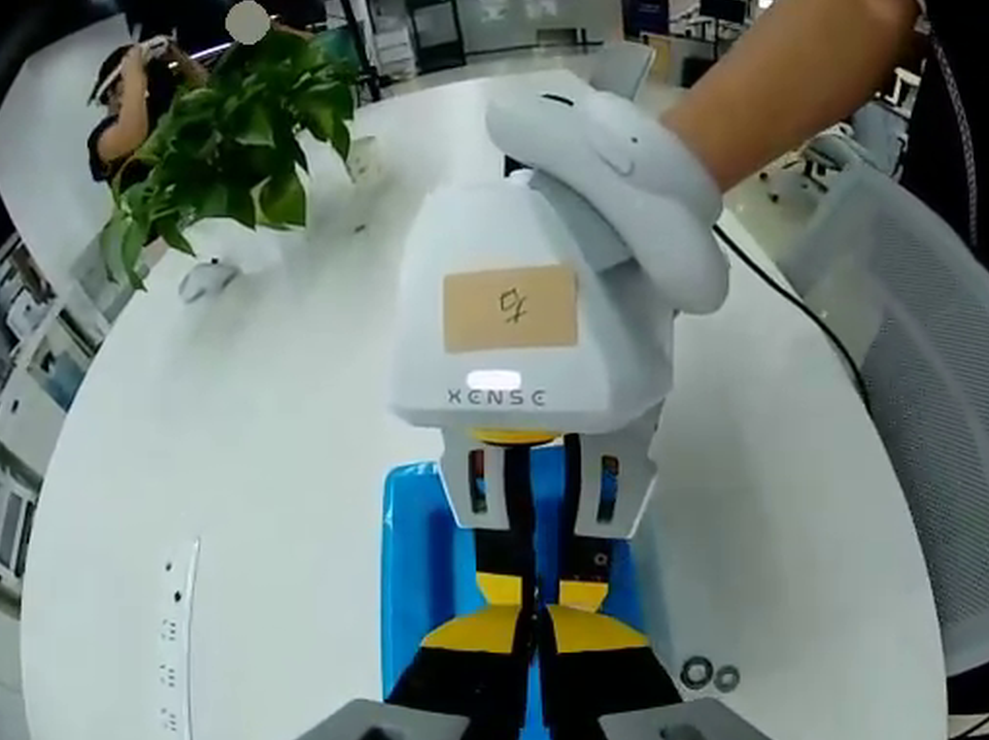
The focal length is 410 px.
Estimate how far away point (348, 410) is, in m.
0.31
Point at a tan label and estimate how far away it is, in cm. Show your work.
Pixel: (519, 307)
Opposite edges: (444, 312), (576, 305)
Size in pixels = √((576 − 444)² + (312 − 305)²) = 132 px
Actual size ≈ 2.5 cm
Distance from the camera = focal length × actual size ÷ size in pixels = 410 × 2.5 ÷ 132 = 7.8 cm
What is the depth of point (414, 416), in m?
0.08
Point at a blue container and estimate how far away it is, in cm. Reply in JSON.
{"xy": [430, 589], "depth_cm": 22.0}
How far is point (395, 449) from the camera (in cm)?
28.5
